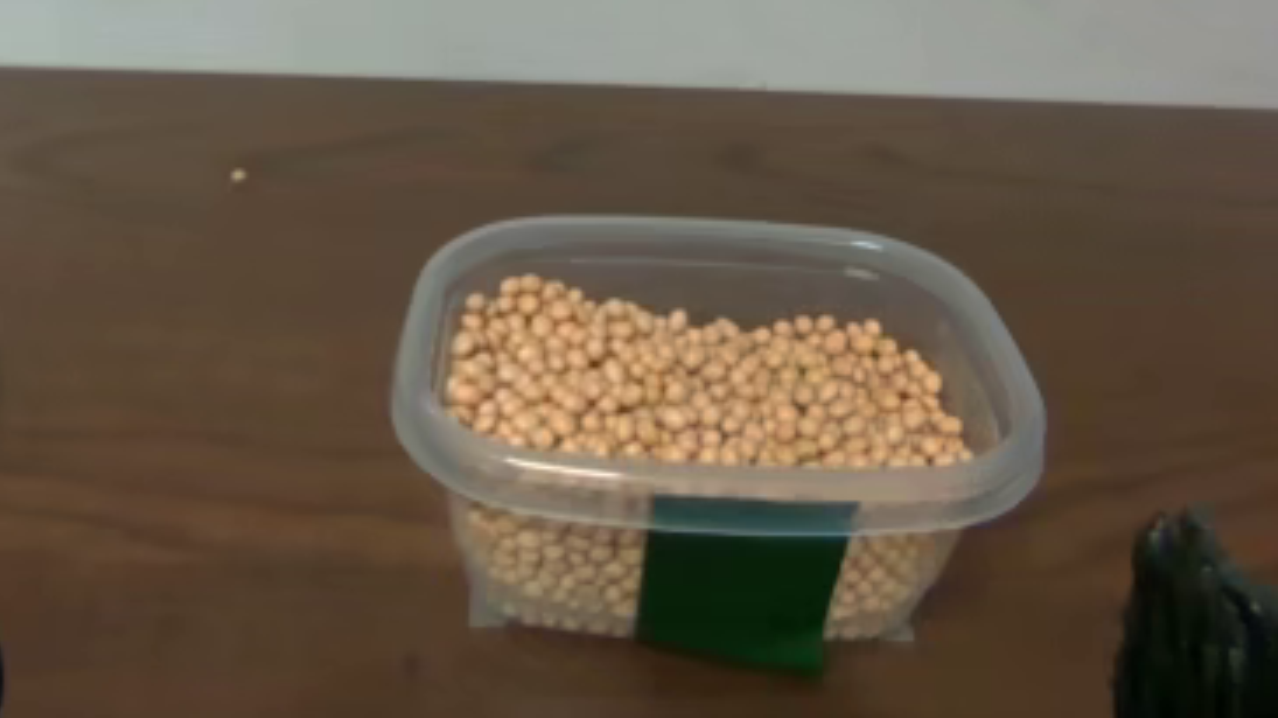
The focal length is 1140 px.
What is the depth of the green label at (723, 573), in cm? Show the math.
True size ~ 4.5 cm
Endpoints: (646, 563), (830, 589)
Size in pixels = sqrt((830 - 646)**2 + (589 - 563)**2) = 186 px
Distance from the camera = focal length * true size / size in pixels = 1140 * 4.5 / 186 = 27.6 cm
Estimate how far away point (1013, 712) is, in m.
0.282
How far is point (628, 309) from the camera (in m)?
0.332
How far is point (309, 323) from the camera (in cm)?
42.1
